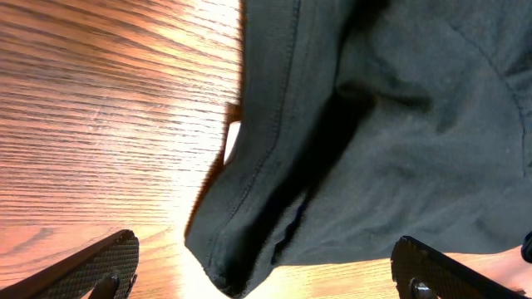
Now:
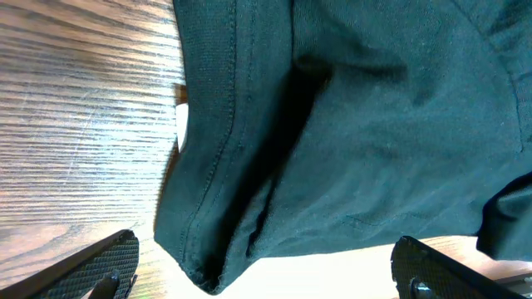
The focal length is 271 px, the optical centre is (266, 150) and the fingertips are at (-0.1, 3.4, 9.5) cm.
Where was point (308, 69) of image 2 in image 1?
[349, 96]
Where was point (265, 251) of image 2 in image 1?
[288, 259]
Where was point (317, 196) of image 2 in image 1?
[345, 209]
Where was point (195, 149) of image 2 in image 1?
[239, 162]
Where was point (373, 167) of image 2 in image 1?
[393, 184]
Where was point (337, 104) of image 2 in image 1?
[376, 129]
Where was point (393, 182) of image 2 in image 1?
[410, 199]
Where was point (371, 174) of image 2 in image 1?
[392, 190]
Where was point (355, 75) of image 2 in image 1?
[391, 105]
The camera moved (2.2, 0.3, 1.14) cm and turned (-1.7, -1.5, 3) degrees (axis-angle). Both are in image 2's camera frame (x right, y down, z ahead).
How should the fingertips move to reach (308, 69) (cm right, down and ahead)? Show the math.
In image 1: (349, 96)
Lens distortion: small
With the camera's turn undone = (349, 96) rotated by (1.7, 1.5, -3) degrees = (354, 83)
Parallax in x = 354 - 308 = 46 px
Pixels from centre = 354 - 266 = 88 px
Depth = (focal length * move right - pixels from centre * move ahead) / parallax = (271 * 2.2 - 88 * 1.14) / 46 = (596.2 - 100.32) / 46 = 495.88 / 46 = 10.8 cm
Right of the camera = (x - centre x) * depth / focal length = (308 - 266) * 10.8 / 271 = 1.7 cm
Down from the camera = (y - centre y) * depth / focal length = (69 - 150) * 10.8 / 271 = -3.2 cm
From the fingertips = (right, down, depth) - fingertips = (1.7, -3.2, 10.8) - (-0.1, 3.4, 9.5) = (1.8, -6.6, 1.3) cm
Would closing now pinch that exact spot? no
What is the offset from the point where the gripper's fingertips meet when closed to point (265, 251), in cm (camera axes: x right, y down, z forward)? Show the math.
In image 1: (288, 259)
Lens distortion: small
With the camera's turn undone = (288, 259) rotated by (1.7, 1.5, -3) degrees = (300, 249)
Parallax in x = 300 - 265 = 35 px
Pixels from centre = 300 - 266 = 34 px
Depth = (focal length * move right - pixels from centre * move ahead) / parallax = (271 * 2.2 - 34 * 1.14) / 35 = (596.2 - 38.76) / 35 = 557.44 / 35 = 15.9 cm
Right of the camera = (x - centre x) * depth / focal length = (265 - 266) * 15.9 / 271 = -0.1 cm
Down from the camera = (y - centre y) * depth / focal length = (251 - 150) * 15.9 / 271 = 5.9 cm
From the fingertips = (right, down, depth) - fingertips = (-0.1, 5.9, 15.9) - (-0.1, 3.4, 9.5) = (0.0, 2.5, 6.4) cm
Would closing now pinch that exact spot? no
